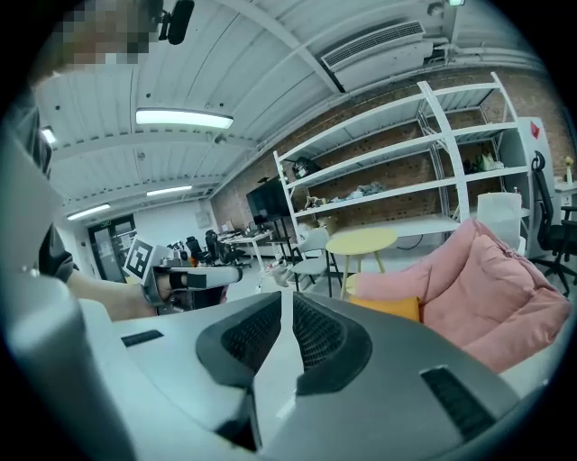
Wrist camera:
Now find how far the point at 261,112 is from the point at 404,177. I need it in metres. No need to be exact. Just the number. Answer: 2.5
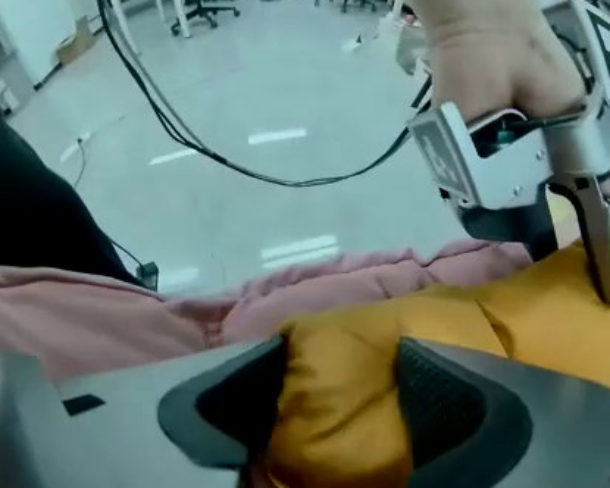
Now find how far the point at 302,183 is from the point at 496,203. I need it in metres. No need to be exact. Just the number. Answer: 0.8
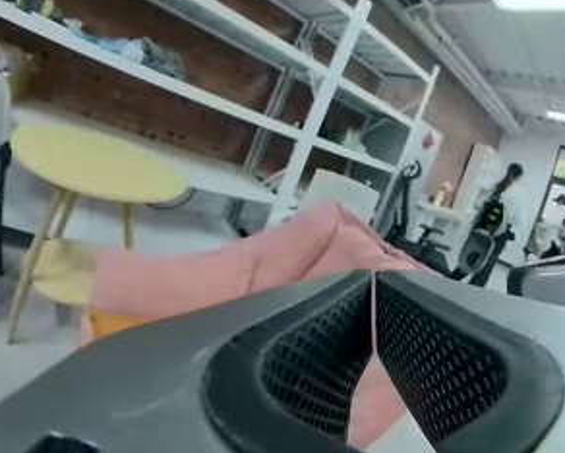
Now find how far the point at 368,134 is from the point at 502,33. I need it in metres. No need to be exact. Just the number. Answer: 2.0
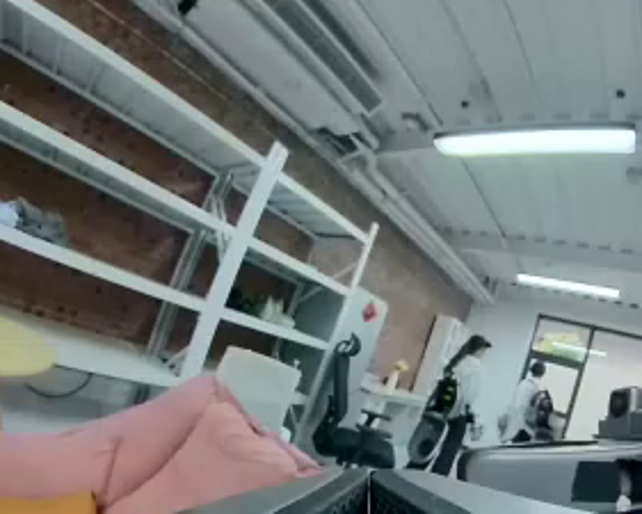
Now find how far the point at 396,172 is from the point at 570,384. I need it in metres. No need to be exact. Just the number. Answer: 4.1
